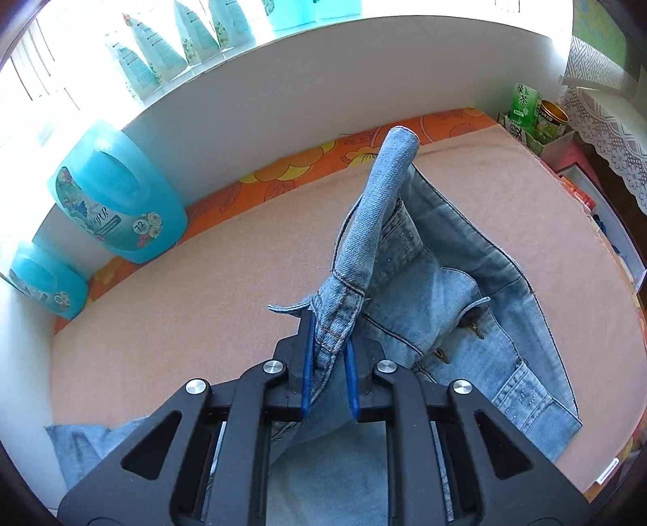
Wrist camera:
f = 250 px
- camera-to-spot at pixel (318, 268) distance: 25.7 centimetres
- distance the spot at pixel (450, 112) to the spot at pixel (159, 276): 56.4 centimetres
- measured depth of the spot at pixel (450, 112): 36.5 centimetres
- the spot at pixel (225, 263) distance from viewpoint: 29.0 centimetres
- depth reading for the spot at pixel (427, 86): 31.8 centimetres
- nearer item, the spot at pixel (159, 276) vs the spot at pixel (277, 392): The spot at pixel (277, 392)
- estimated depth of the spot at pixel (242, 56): 22.0 centimetres
